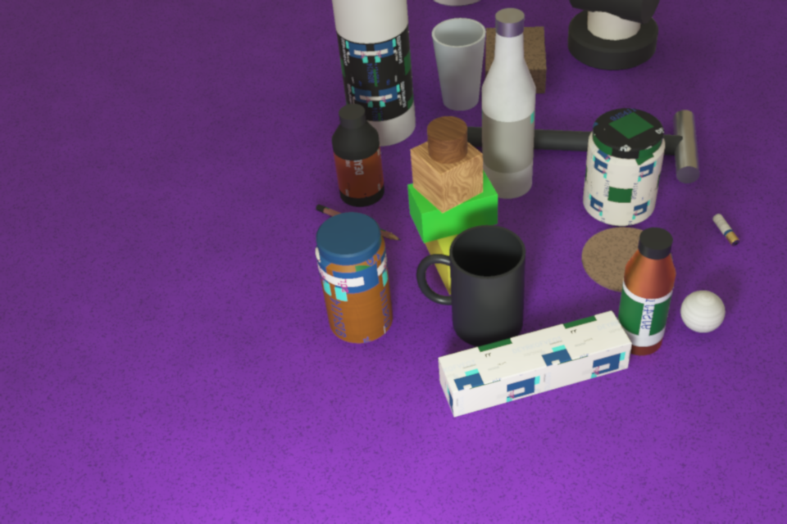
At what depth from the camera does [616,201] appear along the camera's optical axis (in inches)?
41.18

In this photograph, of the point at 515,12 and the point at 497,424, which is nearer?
the point at 497,424

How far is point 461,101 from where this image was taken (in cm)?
124.3

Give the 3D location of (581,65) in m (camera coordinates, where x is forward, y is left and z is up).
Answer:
(1.307, -0.263, 0.275)

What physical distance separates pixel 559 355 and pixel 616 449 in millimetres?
102

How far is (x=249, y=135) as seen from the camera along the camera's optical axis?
49.28 inches

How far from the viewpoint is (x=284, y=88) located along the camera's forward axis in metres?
1.32

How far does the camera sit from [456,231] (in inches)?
39.77

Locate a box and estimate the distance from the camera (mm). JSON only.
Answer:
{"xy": [534, 363], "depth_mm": 899}

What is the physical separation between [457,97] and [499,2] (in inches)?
11.09

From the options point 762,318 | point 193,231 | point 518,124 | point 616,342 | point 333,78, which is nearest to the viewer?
point 616,342

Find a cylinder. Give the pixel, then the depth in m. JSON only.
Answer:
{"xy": [447, 139], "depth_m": 0.929}

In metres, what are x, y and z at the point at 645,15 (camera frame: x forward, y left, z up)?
(1.243, -0.335, 0.327)

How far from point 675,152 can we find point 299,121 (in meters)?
0.49

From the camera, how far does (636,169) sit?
39.79 inches

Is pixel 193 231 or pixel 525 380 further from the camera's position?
pixel 193 231

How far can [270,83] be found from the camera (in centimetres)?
133.4

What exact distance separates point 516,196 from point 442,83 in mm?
210

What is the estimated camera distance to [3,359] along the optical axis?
1.01 m
